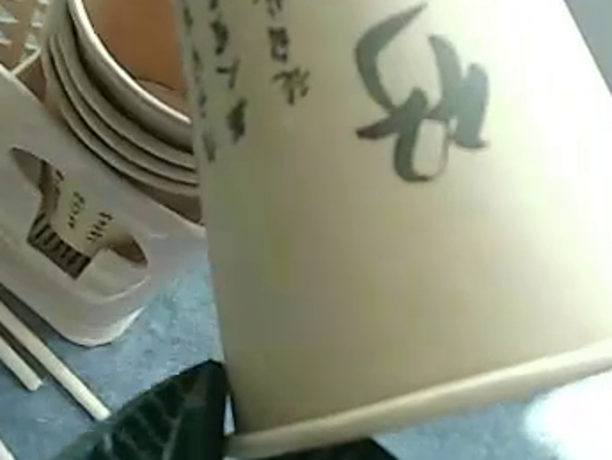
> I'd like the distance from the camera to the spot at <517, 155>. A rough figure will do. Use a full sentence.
The distance from the camera to the spot at <517, 155> is 10 cm.
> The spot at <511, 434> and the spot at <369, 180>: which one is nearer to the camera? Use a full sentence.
Looking at the spot at <511, 434> and the spot at <369, 180>, what sits nearer the lens is the spot at <369, 180>.
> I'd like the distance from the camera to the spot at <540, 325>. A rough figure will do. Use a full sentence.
From where the picture was taken, the spot at <540, 325> is about 9 cm away.
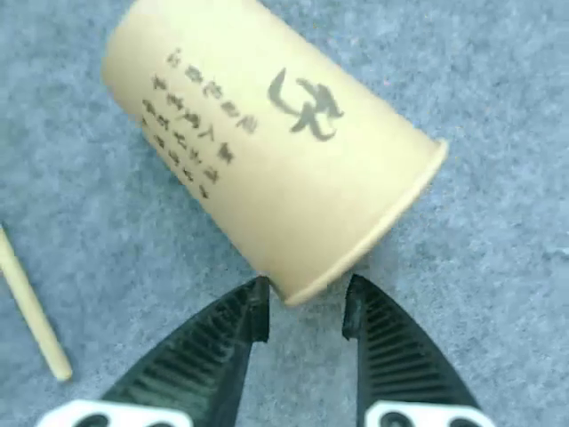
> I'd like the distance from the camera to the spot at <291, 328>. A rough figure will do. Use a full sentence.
The distance from the camera to the spot at <291, 328> is 17 cm.
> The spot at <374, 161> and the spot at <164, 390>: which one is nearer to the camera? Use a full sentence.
Looking at the spot at <374, 161> and the spot at <164, 390>, what sits nearer the lens is the spot at <164, 390>.
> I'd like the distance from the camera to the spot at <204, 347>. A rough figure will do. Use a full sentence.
From where the picture was taken, the spot at <204, 347> is about 9 cm away.
